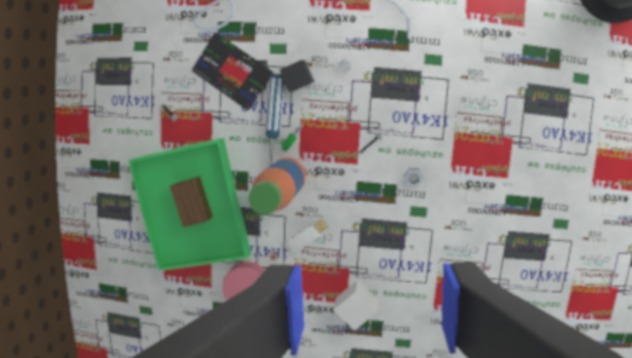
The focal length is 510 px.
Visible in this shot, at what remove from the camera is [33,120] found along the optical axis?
82.0 cm

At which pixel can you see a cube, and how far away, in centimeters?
[297, 76], 53.5 centimeters

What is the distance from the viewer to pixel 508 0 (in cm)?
51.0

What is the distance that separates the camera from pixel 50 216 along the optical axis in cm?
89.5

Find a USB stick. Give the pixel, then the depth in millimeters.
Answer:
(307, 236), 587 millimeters

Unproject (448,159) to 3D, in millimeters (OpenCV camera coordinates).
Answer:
(148, -23, 555)

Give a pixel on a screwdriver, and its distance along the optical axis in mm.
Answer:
[274,110], 557 mm

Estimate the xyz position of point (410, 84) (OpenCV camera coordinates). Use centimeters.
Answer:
(10.2, -10.4, 54.5)

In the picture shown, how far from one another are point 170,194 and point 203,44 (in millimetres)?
184

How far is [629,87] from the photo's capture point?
506 mm

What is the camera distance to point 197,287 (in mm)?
633

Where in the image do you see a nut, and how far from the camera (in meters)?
[415,183], 0.556 meters

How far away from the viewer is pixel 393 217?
0.578m

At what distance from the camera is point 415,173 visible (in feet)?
1.849

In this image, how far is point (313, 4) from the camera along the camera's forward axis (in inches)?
21.39

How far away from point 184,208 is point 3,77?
437 mm

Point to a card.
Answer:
[231,72]

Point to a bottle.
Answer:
(277, 186)
